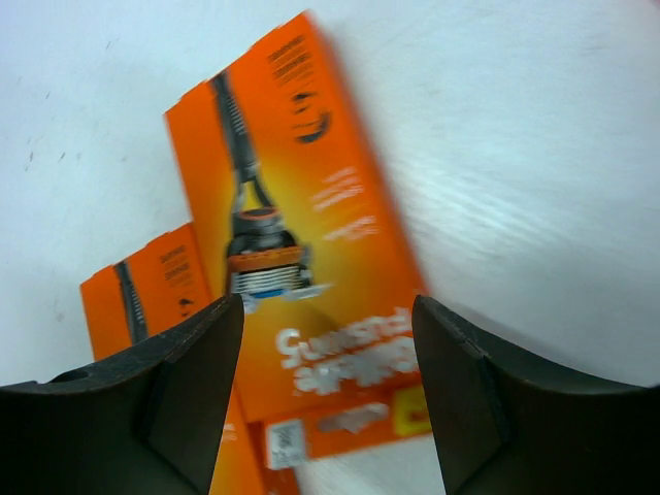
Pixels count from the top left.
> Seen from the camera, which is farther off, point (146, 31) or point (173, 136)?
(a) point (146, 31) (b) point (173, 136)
(a)
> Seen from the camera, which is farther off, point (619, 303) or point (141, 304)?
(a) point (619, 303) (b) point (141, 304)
(b)
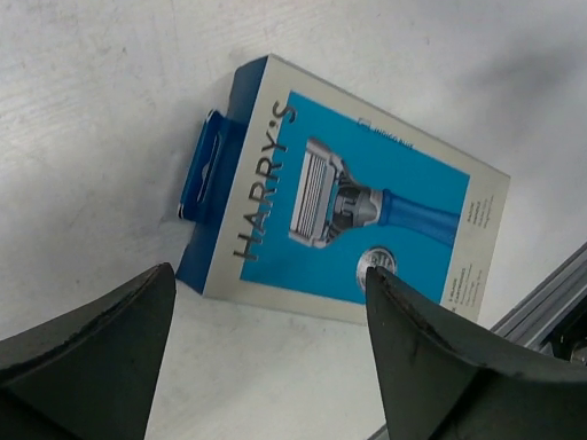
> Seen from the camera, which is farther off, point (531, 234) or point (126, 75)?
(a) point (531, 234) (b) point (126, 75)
(a)
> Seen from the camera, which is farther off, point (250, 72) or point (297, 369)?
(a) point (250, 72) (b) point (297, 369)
(b)
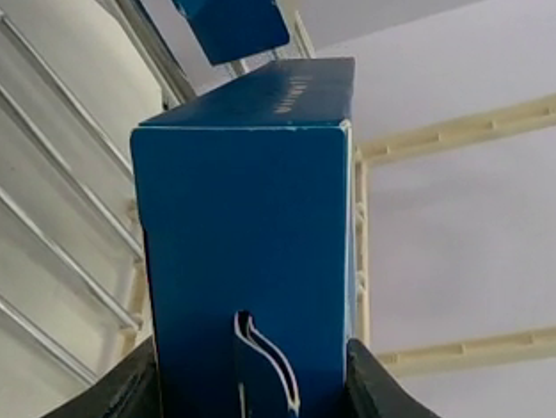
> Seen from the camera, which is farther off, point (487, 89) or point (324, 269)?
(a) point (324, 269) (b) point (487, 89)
(b)
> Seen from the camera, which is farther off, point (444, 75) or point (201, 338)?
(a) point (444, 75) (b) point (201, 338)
(a)
